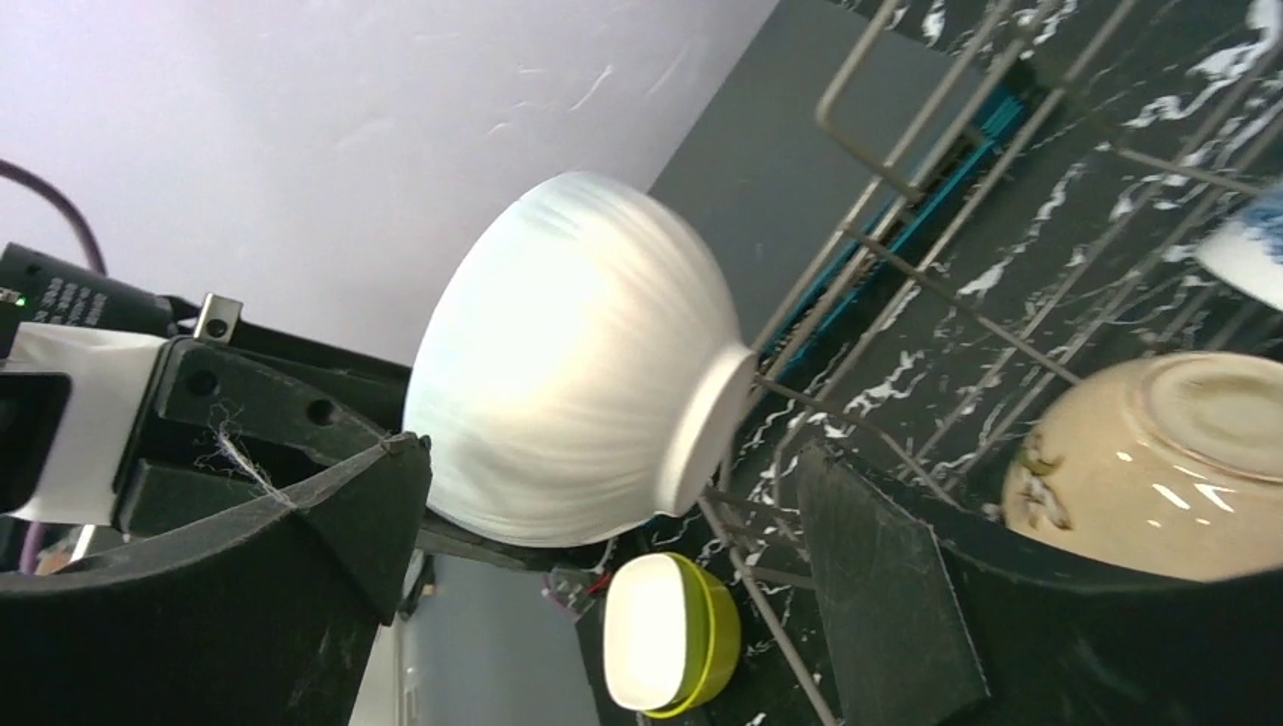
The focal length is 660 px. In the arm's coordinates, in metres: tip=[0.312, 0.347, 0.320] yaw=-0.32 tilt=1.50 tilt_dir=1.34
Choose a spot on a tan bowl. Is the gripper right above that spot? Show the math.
Tan bowl: at (1143, 484)
Going straight down, the gripper lands at: (1120, 620)
Gap right in the picture: about 0.060 m
Gap up in the picture: about 0.012 m
Picture right, in the arm's axes = (cos(yaw), sin(yaw)) = (cos(-0.32), sin(-0.32)) = (0.949, -0.315)
Picture up, in the arm's axes = (-sin(yaw), cos(yaw)) = (0.315, 0.949)
Move = gap right * picture right + gap up * picture up = 0.060 * (0.949, -0.315) + 0.012 * (0.315, 0.949) = (0.061, -0.008) m
Target = tip + move = (0.312, 0.347) + (0.061, -0.008) = (0.373, 0.339) m
Distance to move = sqrt(0.061^2 + (-0.008)^2) = 0.062 m
Lined up (within 0.02 m)? 0.062 >= 0.02, so no
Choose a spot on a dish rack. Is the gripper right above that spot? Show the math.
Dish rack: at (1044, 356)
Going straight down, the gripper lands at: (1120, 620)
Gap right in the picture: about 0.015 m, ignoring height (the point only appears left of the landing spot because of the viewpoint)
Gap up in the picture: about 0.141 m
Picture right, in the arm's axes = (cos(yaw), sin(yaw)) = (cos(-0.32), sin(-0.32)) = (0.949, -0.315)
Picture up, in the arm's axes = (-sin(yaw), cos(yaw)) = (0.315, 0.949)
Move = gap right * picture right + gap up * picture up = 0.015 * (0.949, -0.315) + 0.141 * (0.315, 0.949) = (0.059, 0.129) m
Target = tip + move = (0.312, 0.347) + (0.059, 0.129) = (0.371, 0.476) m
Distance to move = sqrt(0.059^2 + 0.129^2) = 0.142 m
Lined up (within 0.02 m)? 0.142 >= 0.02, so no
